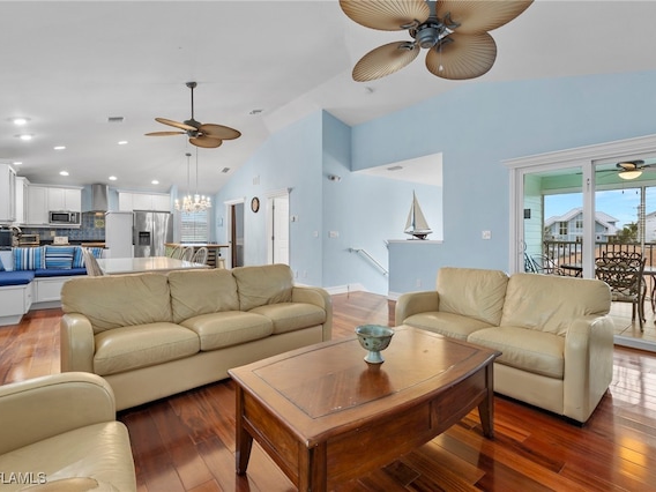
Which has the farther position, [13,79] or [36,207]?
[36,207]

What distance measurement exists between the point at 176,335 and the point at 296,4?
319 cm

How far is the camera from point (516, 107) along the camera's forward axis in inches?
171

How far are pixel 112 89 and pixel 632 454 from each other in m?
5.90

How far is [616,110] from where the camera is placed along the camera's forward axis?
356 centimetres

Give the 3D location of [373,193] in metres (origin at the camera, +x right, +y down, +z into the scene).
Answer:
(0.97, -1.11, 7.21)

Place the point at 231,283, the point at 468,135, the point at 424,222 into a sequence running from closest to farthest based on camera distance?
the point at 231,283 < the point at 468,135 < the point at 424,222

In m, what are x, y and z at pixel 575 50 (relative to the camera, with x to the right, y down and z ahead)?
(2.47, -1.95, 3.36)

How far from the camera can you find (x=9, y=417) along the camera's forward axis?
110cm

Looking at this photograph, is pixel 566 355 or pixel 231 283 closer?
pixel 566 355

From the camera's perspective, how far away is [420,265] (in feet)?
18.3

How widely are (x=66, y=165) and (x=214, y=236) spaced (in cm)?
420

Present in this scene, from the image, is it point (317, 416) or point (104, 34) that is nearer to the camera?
point (317, 416)

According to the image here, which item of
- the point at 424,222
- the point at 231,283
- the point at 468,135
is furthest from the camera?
the point at 424,222

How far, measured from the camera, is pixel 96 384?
1.29 metres

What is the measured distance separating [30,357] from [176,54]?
336 centimetres

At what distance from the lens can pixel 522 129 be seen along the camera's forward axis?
4.30 metres

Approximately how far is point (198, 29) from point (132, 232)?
741cm

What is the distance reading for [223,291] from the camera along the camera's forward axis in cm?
309

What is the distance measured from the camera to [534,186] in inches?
170

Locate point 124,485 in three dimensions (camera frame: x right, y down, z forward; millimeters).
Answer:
(-566, 667, 968)

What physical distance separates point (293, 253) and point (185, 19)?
179 inches

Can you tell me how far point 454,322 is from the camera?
8.93 feet
